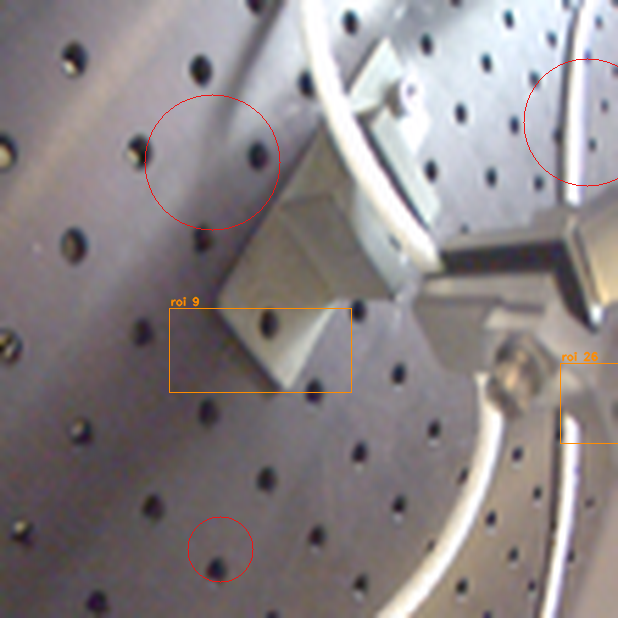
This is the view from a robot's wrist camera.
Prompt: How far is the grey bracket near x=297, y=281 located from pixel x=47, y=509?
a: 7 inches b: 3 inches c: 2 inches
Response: b

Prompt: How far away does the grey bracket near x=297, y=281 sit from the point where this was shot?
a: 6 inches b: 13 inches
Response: a

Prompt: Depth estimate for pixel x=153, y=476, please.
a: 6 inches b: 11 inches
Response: a

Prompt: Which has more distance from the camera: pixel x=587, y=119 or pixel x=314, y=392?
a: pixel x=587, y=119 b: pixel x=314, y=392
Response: a

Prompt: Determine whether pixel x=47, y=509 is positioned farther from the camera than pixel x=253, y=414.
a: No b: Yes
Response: a

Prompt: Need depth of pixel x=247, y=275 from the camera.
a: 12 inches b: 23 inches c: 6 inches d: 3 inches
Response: c

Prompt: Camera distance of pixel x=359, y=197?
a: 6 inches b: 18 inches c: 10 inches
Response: a

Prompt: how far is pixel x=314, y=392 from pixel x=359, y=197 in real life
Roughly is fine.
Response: 2 inches.

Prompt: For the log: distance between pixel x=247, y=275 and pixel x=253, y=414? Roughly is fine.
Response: 1 inch.

